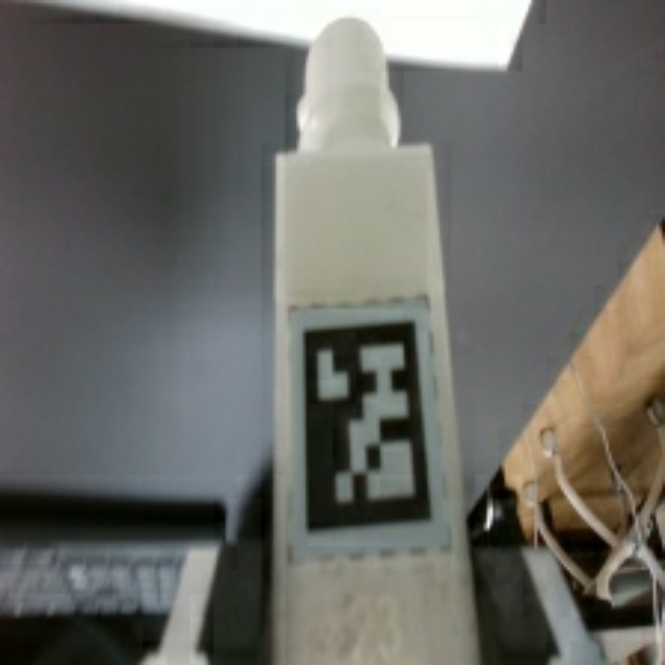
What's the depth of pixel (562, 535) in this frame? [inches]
105.6 in.
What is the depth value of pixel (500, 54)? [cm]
22.6 cm.
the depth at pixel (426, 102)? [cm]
23.8 cm.
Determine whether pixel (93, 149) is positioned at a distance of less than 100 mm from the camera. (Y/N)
N.
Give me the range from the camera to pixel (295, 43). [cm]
21.6 cm.
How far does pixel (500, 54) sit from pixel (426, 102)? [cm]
3.7 cm.
